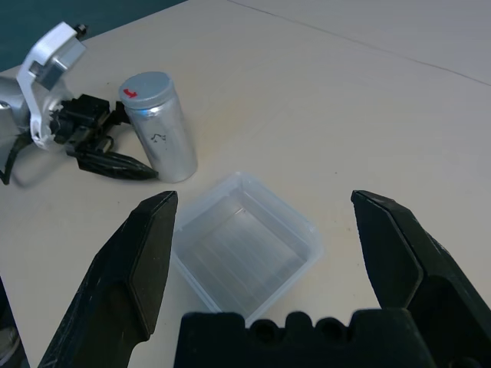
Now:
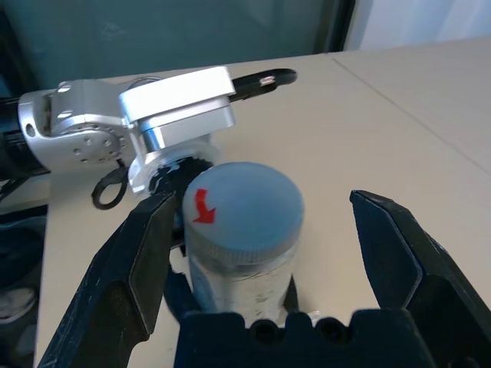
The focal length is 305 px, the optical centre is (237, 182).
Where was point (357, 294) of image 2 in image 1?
[280, 172]
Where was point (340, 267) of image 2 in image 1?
[263, 158]
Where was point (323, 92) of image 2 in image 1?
[218, 31]
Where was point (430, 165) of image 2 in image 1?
[321, 61]
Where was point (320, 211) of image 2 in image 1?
[237, 124]
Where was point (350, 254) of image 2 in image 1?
[269, 147]
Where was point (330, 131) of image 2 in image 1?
[231, 61]
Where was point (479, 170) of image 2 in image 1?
[361, 54]
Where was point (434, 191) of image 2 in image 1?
[328, 80]
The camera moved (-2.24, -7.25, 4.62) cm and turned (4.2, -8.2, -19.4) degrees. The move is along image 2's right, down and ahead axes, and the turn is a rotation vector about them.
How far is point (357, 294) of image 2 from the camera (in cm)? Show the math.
Same point in image 1: (280, 172)
Lens distortion: small
Without the rotation = (280, 172) rotated by (-4.2, 8.2, 19.4) degrees = (322, 217)
Shift in y = 217 - 294 = -77 px
Pixels from centre = 217 - 182 = 35 px
Depth = (focal length × move down - pixels from centre × move ahead) / shift = (305 × (-7.25) - 35 × 4.62) / (-77) = (-2211.25 - 161.7) / (-77) = -2372.95 / (-77) = 30.8 cm
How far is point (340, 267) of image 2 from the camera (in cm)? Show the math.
Same point in image 1: (263, 158)
Lens distortion: small
Without the rotation = (263, 158) rotated by (-4.2, 8.2, 19.4) degrees = (310, 197)
Shift in y = 197 - 267 = -70 px
Pixels from centre = 197 - 182 = 15 px
Depth = (focal length × move down - pixels from centre × move ahead) / shift = (305 × (-7.25) - 15 × 4.62) / (-70) = (-2211.25 - 69.3) / (-70) = -2280.55 / (-70) = 32.6 cm
